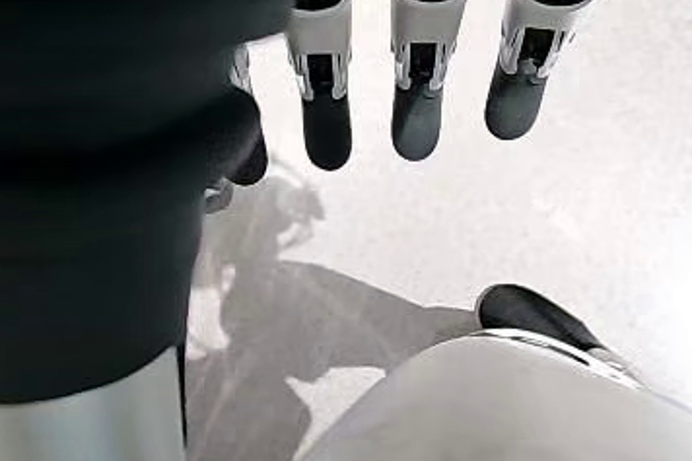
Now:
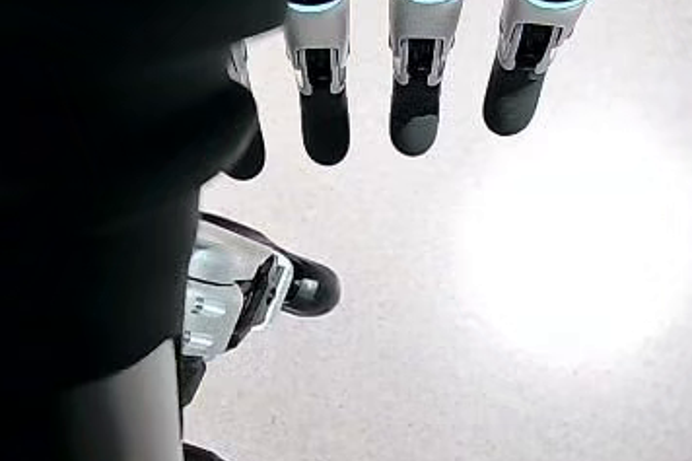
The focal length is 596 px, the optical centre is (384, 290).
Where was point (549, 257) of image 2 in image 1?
out of view
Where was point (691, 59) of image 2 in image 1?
out of view
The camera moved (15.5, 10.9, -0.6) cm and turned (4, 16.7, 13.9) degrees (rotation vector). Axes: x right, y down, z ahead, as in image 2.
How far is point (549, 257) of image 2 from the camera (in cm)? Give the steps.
In image 1: out of view, so can't triangulate
Depth by eye ~ 60.8 cm
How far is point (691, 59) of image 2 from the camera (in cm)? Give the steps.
In image 1: out of view, so can't triangulate
Depth by eye ~ 59.1 cm
